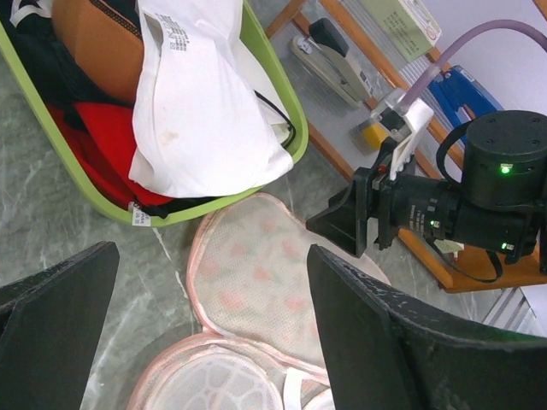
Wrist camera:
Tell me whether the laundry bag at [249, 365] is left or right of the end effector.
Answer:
right
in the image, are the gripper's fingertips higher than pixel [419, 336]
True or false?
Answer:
True.
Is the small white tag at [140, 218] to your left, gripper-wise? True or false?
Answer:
True.
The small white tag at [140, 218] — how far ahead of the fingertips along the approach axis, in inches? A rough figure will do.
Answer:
4
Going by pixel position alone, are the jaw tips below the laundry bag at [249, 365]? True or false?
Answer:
False.
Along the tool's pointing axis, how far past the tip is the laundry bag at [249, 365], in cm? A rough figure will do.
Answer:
3
